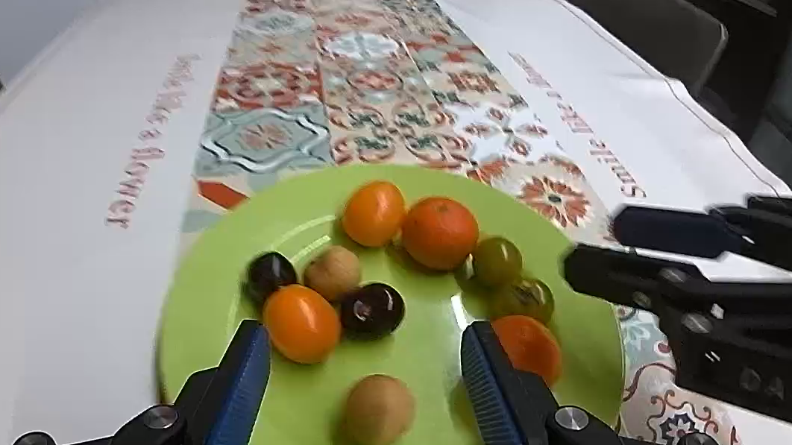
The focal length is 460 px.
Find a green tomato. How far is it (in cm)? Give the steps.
Position in the image: (497, 258)
Endpoints: (473, 262), (522, 262)
Apparent size = 522 - 473 = 49 px
True size ~ 2.5 cm
Depth = focal length * true size / apparent size = 460 * 2.5 / 49 = 23.5 cm
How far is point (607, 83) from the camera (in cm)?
48.3
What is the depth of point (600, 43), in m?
0.604
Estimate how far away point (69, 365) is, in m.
0.187
